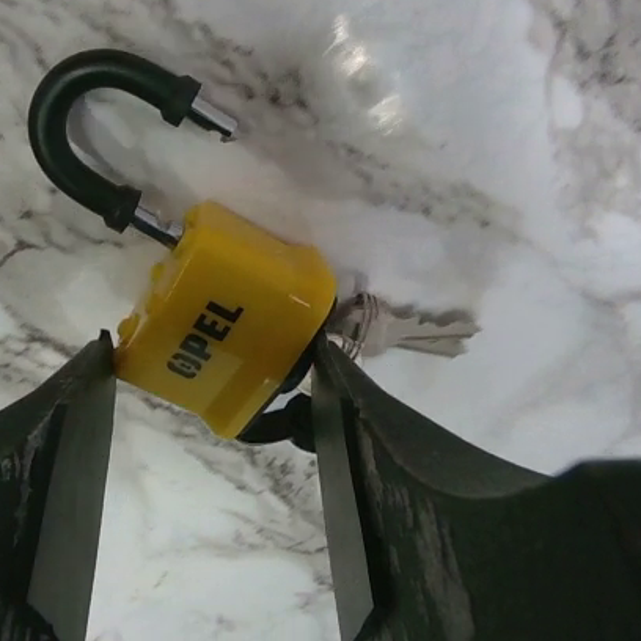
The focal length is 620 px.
How far sideways must you move the gripper to be aligned with the brass padlock? Answer in a sentence.
For the fingers to line up with the brass padlock, the hand should shift 5 millimetres right.
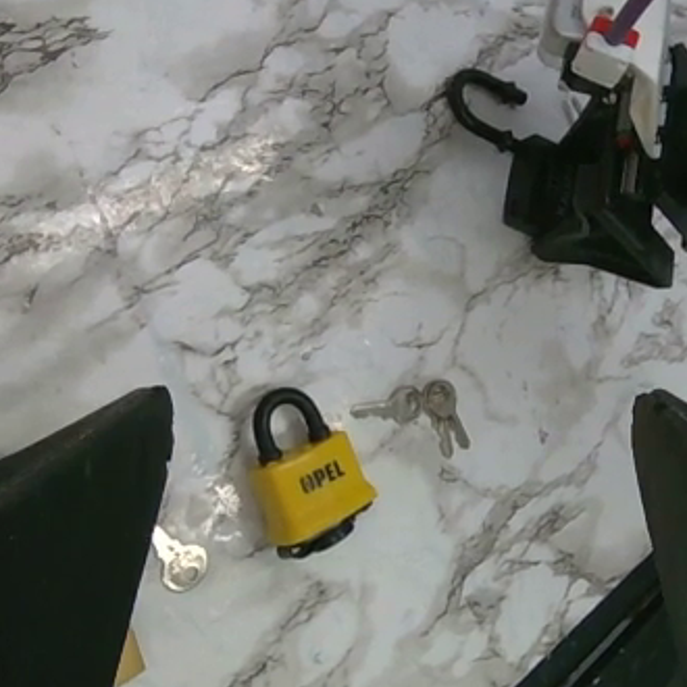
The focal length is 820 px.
How far sideways must you move the gripper to be aligned with the smaller brass padlock? Answer in a sentence.
For the fingers to line up with the smaller brass padlock, the hand should shift 46 millimetres left.
